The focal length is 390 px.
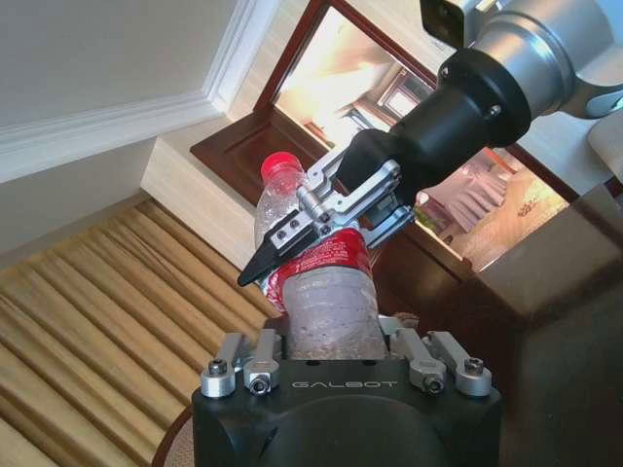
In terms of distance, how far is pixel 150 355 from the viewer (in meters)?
1.886

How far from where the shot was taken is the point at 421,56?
1.496 m
